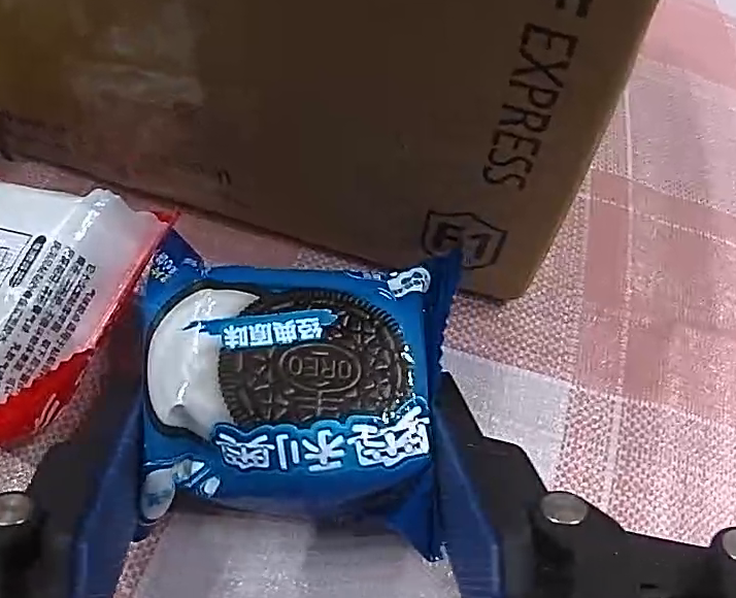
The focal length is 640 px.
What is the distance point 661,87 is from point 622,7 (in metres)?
0.184

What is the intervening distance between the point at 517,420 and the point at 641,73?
0.181 metres

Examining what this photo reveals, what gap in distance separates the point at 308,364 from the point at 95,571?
50 mm

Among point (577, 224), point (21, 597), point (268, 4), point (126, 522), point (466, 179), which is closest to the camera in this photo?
point (21, 597)

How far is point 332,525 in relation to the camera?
0.475 feet

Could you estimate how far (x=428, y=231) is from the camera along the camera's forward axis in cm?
16.2

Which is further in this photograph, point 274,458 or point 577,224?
point 577,224

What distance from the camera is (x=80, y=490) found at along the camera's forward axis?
8.0 cm

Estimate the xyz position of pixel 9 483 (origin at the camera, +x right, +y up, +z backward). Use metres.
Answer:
(-0.091, -0.051, -0.142)

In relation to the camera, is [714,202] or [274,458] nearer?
[274,458]

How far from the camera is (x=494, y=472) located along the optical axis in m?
0.093

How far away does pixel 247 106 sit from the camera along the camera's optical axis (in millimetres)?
143

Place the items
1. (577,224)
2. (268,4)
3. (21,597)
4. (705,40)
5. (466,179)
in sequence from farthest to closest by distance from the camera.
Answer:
(705,40) > (577,224) > (466,179) > (268,4) > (21,597)

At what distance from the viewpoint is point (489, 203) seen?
147 millimetres

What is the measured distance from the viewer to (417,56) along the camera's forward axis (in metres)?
0.118

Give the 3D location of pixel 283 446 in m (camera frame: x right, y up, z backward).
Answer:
(-0.013, -0.024, -0.102)

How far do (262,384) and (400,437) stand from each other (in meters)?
0.025

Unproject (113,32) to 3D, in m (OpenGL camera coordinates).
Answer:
(-0.060, 0.064, -0.133)

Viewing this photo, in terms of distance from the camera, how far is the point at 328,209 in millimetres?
167

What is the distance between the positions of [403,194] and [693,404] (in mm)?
108

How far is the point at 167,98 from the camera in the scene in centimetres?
14.8

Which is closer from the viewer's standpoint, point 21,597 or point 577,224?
point 21,597

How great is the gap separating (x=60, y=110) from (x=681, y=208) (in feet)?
0.700
